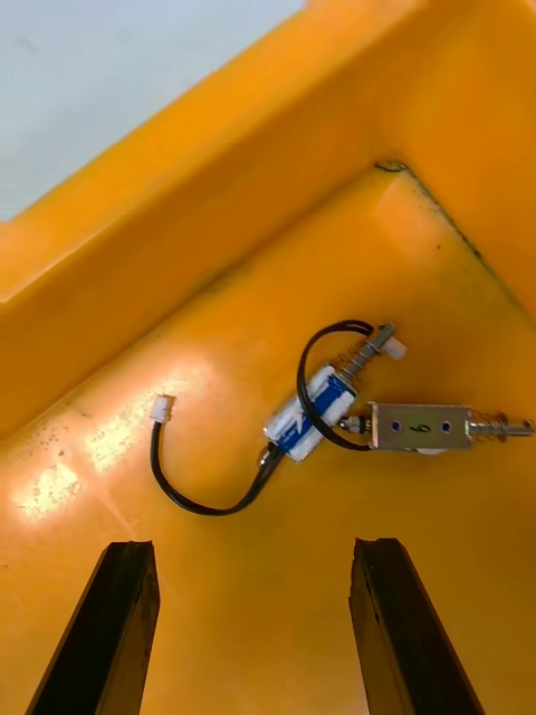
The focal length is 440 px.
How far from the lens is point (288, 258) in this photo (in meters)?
0.155

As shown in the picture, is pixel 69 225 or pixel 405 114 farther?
pixel 405 114

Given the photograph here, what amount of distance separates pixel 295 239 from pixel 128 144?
0.253 ft

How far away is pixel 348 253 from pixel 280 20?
0.316 ft

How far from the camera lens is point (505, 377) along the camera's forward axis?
148mm

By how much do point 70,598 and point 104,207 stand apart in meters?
0.130

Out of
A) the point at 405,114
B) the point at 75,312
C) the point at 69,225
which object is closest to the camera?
the point at 69,225

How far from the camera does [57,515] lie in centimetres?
14.8

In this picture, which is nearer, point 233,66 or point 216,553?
point 233,66

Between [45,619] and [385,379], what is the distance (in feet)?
0.459

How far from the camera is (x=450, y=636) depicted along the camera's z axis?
14.1cm

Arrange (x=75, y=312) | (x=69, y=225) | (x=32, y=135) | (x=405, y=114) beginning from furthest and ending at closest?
(x=32, y=135) > (x=405, y=114) > (x=75, y=312) > (x=69, y=225)

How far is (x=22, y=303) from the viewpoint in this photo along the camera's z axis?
0.090m

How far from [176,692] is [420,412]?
0.120 meters

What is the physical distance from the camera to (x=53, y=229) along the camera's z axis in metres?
0.088

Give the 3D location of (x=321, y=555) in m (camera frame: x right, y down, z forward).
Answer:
(0.021, 0.069, 0.145)

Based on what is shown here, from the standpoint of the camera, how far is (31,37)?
0.558ft

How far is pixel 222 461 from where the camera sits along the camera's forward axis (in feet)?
0.487

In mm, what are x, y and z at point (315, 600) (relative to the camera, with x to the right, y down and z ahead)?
(19, 83, 143)

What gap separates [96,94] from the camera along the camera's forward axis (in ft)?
0.547

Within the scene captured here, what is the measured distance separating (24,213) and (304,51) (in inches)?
2.62

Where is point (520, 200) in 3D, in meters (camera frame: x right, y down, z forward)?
(0.075, -0.041, 0.123)

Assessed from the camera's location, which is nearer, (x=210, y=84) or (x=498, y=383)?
(x=210, y=84)
